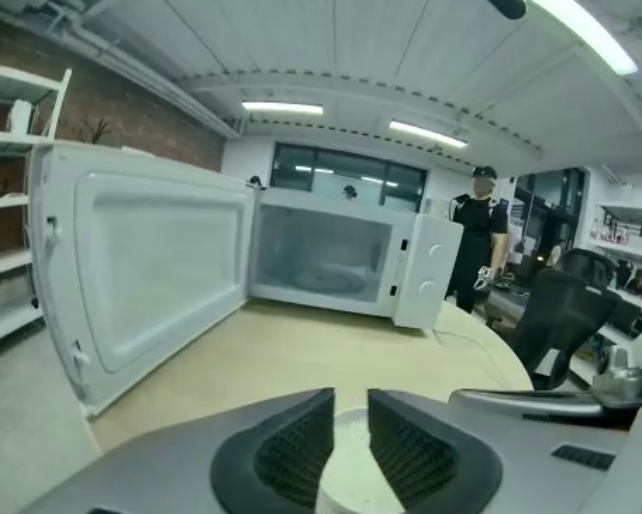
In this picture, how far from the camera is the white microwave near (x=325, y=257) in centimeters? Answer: 45.6 centimetres
